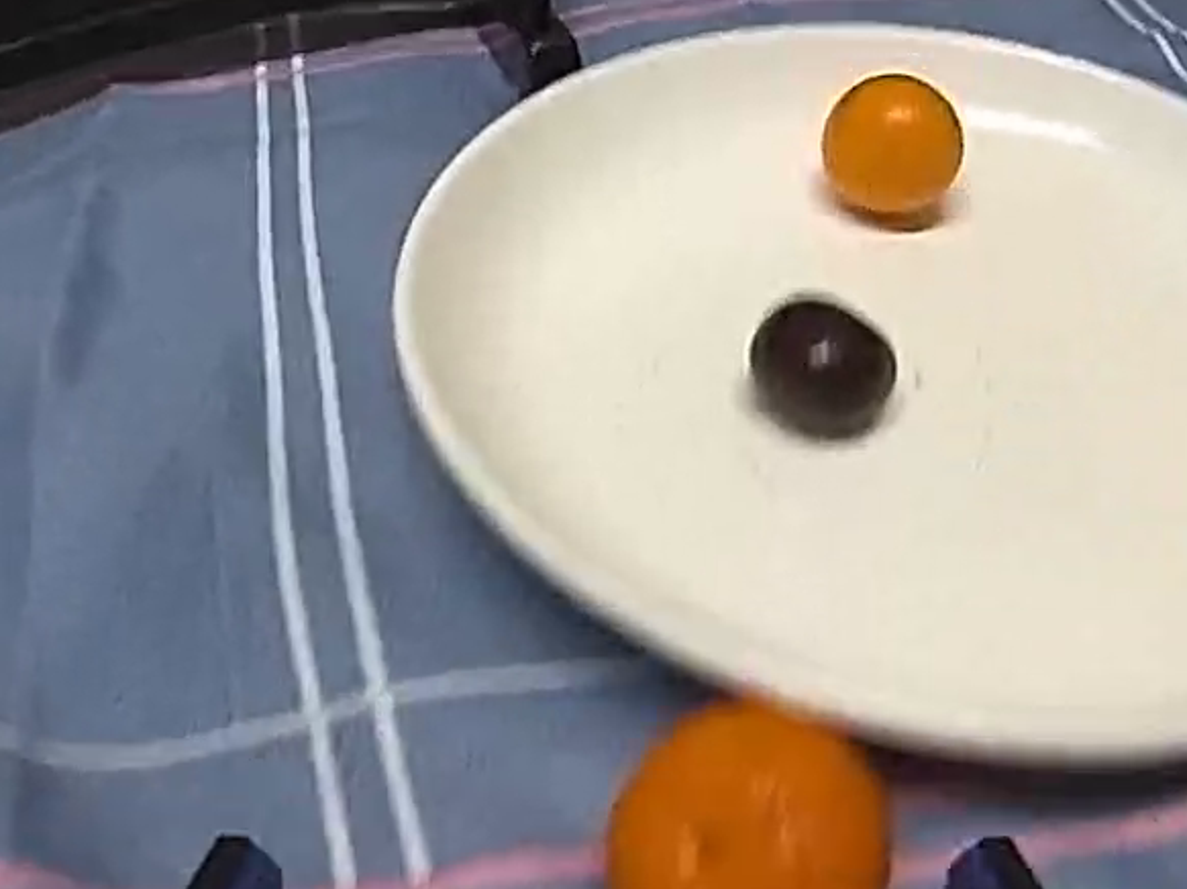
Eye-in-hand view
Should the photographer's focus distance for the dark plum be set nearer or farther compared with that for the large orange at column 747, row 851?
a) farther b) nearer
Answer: a)
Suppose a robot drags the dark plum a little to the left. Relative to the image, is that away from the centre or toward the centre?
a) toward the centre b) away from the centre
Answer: a)
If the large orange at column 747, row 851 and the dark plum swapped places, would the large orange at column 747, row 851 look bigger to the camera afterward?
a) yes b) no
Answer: b)
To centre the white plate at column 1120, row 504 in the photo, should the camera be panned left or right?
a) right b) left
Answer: a)
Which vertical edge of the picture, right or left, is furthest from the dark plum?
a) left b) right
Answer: a)
